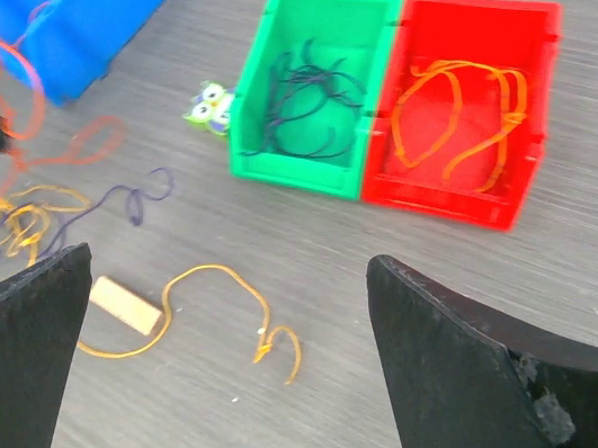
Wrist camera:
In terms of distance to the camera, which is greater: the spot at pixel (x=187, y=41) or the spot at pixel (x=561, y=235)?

The spot at pixel (x=187, y=41)

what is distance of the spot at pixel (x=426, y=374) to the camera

110 mm

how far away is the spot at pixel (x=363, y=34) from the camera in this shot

477 mm

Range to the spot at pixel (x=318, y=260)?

447 mm

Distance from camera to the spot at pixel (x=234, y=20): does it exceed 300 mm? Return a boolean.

True

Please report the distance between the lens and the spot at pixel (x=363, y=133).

396 mm

